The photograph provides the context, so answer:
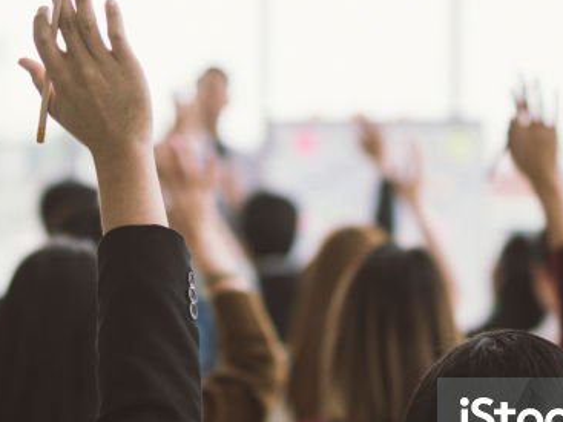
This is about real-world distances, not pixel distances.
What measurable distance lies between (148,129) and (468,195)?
5.96m

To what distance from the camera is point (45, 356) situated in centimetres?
230

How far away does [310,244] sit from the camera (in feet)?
23.2

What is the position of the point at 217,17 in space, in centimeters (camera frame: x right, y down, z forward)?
(-32, -97, 764)

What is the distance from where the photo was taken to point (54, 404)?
2.28 meters

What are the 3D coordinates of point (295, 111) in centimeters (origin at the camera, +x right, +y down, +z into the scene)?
(7, -50, 767)

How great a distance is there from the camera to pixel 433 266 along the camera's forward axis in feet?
9.51

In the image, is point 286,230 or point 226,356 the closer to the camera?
point 226,356

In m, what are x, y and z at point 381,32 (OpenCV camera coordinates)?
(0.51, -0.91, 7.74)

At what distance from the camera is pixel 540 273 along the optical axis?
395 centimetres

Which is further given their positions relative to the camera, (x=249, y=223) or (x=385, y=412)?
(x=249, y=223)

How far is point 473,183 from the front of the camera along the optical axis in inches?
282

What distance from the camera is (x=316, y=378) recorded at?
3820 mm

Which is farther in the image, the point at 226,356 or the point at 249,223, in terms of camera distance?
the point at 249,223

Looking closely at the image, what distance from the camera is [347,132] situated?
23.5ft

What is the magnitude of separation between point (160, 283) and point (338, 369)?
1.60 metres

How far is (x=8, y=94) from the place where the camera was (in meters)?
7.59

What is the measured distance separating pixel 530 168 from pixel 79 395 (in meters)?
0.84

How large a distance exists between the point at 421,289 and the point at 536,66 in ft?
16.6

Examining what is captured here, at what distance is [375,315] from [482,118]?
4.66 meters

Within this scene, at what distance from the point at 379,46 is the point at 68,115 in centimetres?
655
